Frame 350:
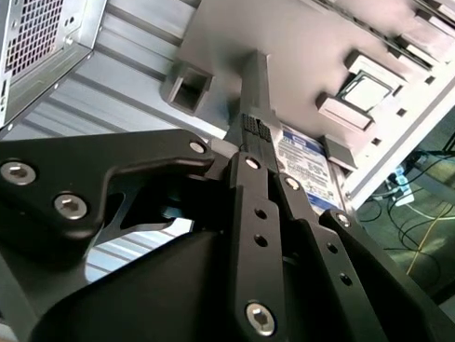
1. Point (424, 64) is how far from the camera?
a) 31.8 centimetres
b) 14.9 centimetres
a
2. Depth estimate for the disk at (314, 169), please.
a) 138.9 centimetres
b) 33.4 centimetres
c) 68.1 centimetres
b
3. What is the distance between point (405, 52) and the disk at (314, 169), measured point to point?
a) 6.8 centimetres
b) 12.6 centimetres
b
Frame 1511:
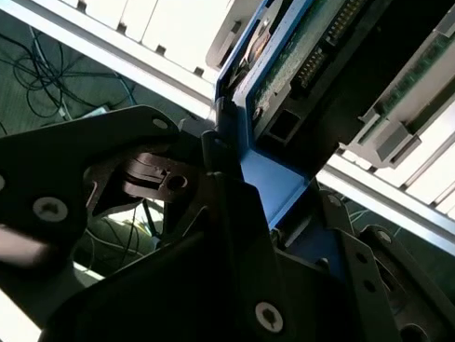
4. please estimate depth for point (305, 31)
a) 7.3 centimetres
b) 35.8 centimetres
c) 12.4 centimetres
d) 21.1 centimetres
c
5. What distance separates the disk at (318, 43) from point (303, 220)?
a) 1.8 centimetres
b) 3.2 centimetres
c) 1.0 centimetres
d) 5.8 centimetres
d
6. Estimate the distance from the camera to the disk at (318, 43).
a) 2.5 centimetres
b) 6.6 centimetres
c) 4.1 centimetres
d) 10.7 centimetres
d
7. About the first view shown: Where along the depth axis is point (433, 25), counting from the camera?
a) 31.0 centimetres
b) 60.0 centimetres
a
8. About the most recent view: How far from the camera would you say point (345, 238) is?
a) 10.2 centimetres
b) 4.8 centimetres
a
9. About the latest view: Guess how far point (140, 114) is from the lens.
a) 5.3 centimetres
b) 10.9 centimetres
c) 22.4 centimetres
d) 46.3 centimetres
b
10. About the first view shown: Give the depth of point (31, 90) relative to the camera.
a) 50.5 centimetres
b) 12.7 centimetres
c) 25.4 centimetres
c
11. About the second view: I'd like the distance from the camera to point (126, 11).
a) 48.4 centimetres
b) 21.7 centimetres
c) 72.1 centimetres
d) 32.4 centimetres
d
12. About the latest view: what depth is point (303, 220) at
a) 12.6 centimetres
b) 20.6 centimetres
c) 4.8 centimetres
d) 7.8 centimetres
a
